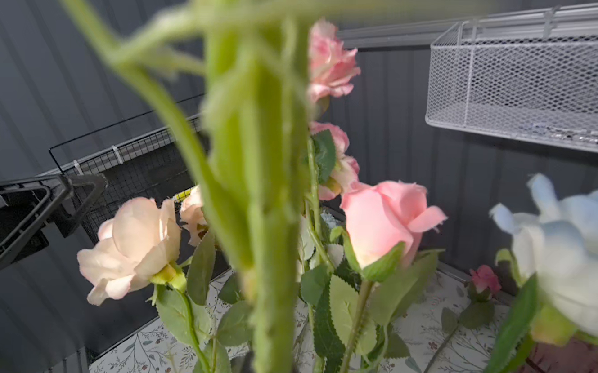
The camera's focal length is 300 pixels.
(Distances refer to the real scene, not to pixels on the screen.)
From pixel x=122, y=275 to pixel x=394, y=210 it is 18.6 cm.
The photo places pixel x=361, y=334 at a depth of 20.1 cm.
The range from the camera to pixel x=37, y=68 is 48.9 cm.
